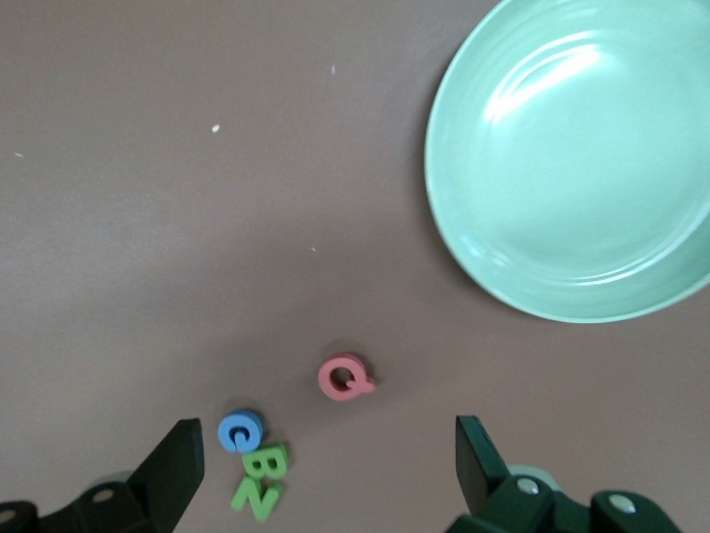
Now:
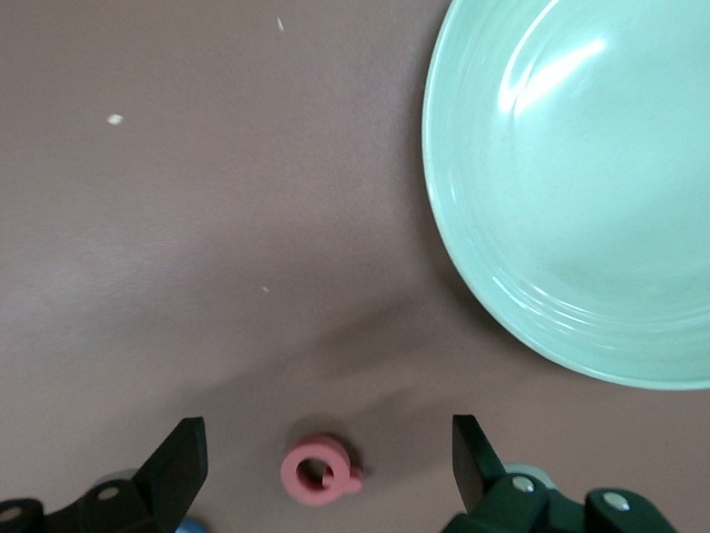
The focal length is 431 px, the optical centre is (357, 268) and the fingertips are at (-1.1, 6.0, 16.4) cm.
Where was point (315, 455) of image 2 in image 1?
[343, 366]
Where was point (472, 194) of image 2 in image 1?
[458, 190]
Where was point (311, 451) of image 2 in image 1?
[340, 363]
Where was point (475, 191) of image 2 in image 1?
[460, 188]
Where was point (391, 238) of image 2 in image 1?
[401, 217]
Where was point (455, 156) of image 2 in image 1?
[447, 164]
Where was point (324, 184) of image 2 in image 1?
[355, 179]
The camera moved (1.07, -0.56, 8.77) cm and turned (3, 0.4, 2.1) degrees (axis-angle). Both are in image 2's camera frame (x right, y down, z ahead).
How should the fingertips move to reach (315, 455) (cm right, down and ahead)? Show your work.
Match in image 1: (343, 366)
Lens distortion: small
Corrected for the turn = (343, 366) rotated by (-3, -0.4, -2.1) degrees = (344, 391)
Parallax in y = 391 - 455 = -64 px
Pixels from centre = 391 - 268 = 123 px
Depth = (focal length × move down - pixels from centre × move ahead) / parallax = (431 × (-0.56) - 123 × 8.77) / (-64) = (-241.36 - 1078.71) / (-64) = -1320.07 / (-64) = 20.6 cm
Right of the camera = (x - centre x) × depth / focal length = (315 - 357) × 20.6 / 431 = -2.0 cm
Down from the camera = (y - centre y) × depth / focal length = (455 - 268) × 20.6 / 431 = 8.9 cm
Offset = (right, down, depth) - fingertips = (-2.0, 8.9, 20.6) - (-1.1, 6.0, 16.4) = (-0.9, 2.9, 4.2) cm
Between the fingers? no
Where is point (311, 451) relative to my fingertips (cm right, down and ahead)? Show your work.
Match in image 1: (340, 363)
Lens distortion: small
Corrected for the turn = (340, 363) rotated by (-3, -0.4, -2.1) degrees = (341, 388)
Parallax in y = 388 - 451 = -63 px
Pixels from centre = 388 - 268 = 120 px
Depth = (focal length × move down - pixels from centre × move ahead) / parallax = (431 × (-0.56) - 120 × 8.77) / (-63) = (-241.36 - 1052.4) / (-63) = -1293.76 / (-63) = 20.5 cm
Right of the camera = (x - centre x) × depth / focal length = (311 - 357) × 20.5 / 431 = -2.2 cm
Down from the camera = (y - centre y) × depth / focal length = (451 - 268) × 20.5 / 431 = 8.7 cm
Offset = (right, down, depth) - fingertips = (-2.2, 8.7, 20.5) - (-1.1, 6.0, 16.4) = (-1.1, 2.7, 4.1) cm
Between the fingers? no
